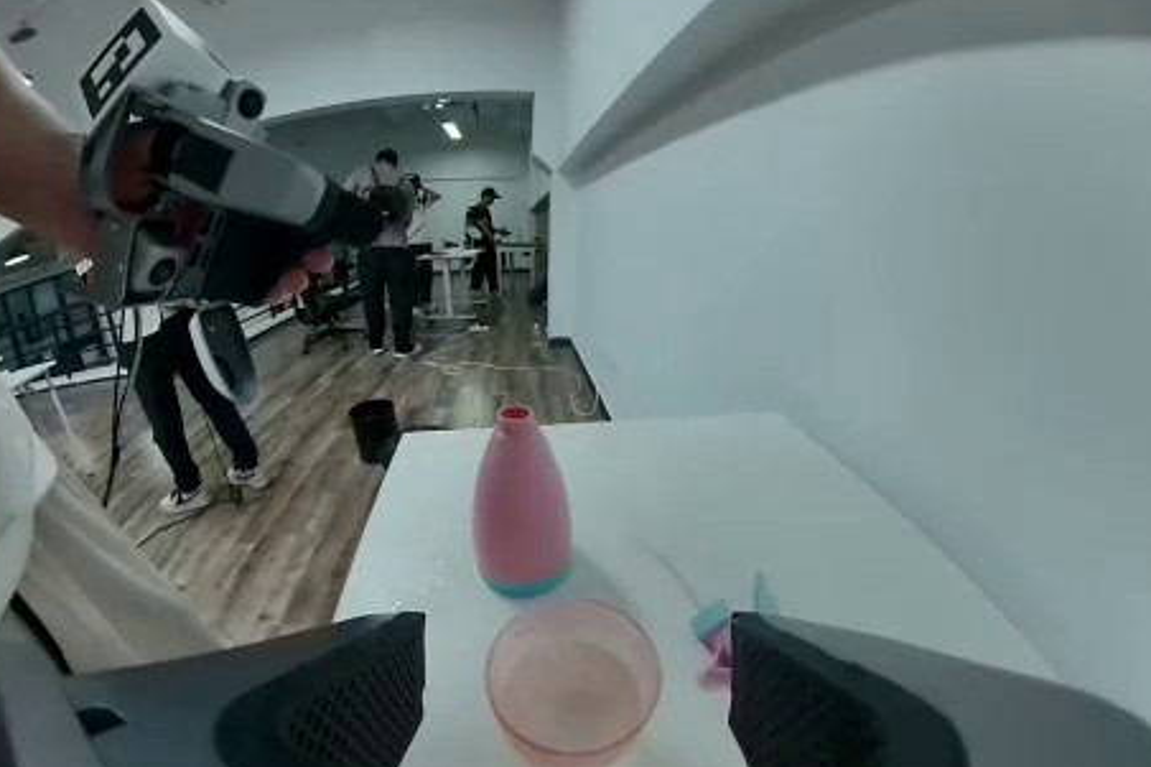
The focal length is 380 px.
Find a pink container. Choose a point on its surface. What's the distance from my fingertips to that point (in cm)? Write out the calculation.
Where the fingertips would meet: pixel (543, 608), depth ≈ 10.7 cm
Pink container: pixel (518, 505), depth ≈ 27.1 cm
Ahead = object depth - fingertip depth = 27.1 - 10.7 = 16.4 cm
Right of the fingertips ≈ -2.8 cm
Down from the fingertips ≈ 0.3 cm
Straight-line distance = √(ahead² + right² + down²) = √(16.4² + (-2.8)² + 0.3²) = 16.6 cm
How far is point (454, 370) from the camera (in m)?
2.983
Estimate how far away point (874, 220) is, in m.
0.423
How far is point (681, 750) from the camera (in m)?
0.195
